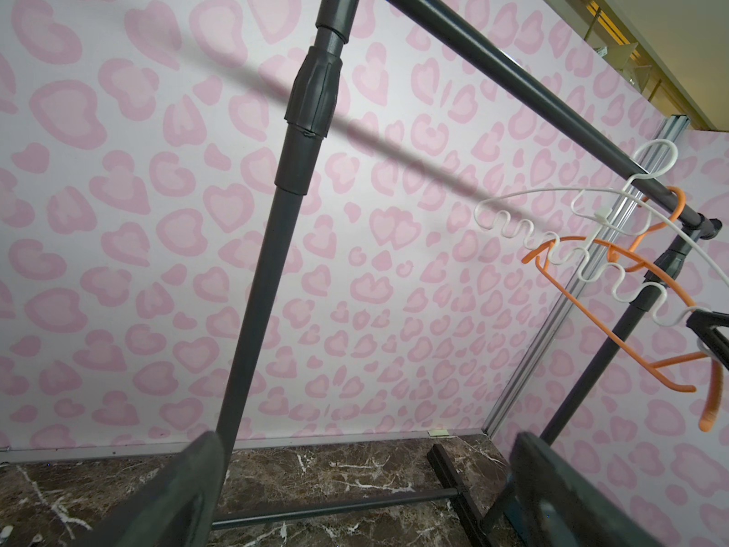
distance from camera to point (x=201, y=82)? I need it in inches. 16.1 inches
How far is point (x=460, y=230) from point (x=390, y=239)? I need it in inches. 6.8 inches
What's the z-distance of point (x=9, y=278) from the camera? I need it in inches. 16.3 inches
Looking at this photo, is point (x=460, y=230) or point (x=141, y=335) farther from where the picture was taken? point (x=460, y=230)
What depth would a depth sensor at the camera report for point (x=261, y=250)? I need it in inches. 9.4 inches
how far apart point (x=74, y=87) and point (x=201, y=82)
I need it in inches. 5.5 inches
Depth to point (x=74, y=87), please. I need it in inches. 14.4 inches
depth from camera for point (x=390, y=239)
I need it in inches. 24.3 inches
